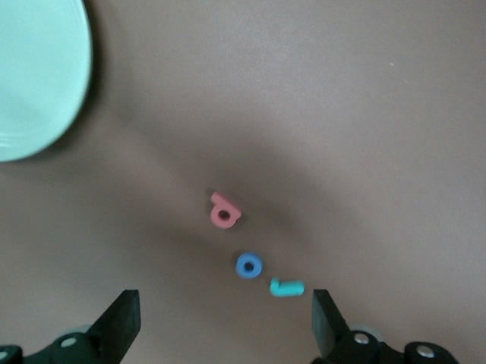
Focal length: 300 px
fingertips—the green plate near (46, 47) distance?
9.9 inches

